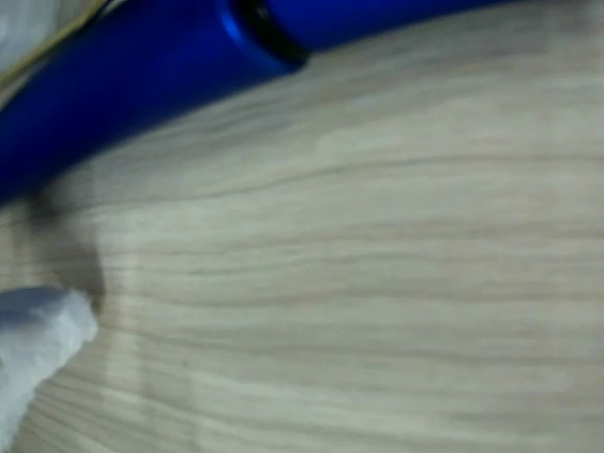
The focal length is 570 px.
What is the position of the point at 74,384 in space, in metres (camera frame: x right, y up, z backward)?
(-0.031, -0.018, -0.060)

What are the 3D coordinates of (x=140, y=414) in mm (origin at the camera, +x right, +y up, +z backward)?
(-20, -18, -53)

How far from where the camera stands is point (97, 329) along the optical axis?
5.6 cm

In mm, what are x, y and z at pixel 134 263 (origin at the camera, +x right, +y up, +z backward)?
(-19, -2, -52)

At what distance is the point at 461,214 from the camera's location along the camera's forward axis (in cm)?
3.6

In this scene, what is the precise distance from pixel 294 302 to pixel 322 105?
1.5 cm

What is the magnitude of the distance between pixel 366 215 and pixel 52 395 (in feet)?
0.170

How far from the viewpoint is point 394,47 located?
0.038 m

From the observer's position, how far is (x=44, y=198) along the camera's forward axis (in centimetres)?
6.3

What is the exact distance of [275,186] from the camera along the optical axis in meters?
0.043

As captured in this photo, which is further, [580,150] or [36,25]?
[36,25]

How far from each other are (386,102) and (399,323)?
1.5cm

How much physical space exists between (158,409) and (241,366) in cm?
1.3

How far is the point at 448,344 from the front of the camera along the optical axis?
0.119 feet

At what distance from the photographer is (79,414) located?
0.060 m

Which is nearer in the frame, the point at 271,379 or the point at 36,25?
the point at 271,379

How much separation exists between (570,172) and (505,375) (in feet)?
0.045

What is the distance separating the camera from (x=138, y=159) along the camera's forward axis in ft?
0.169

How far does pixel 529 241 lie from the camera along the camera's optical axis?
0.109 feet
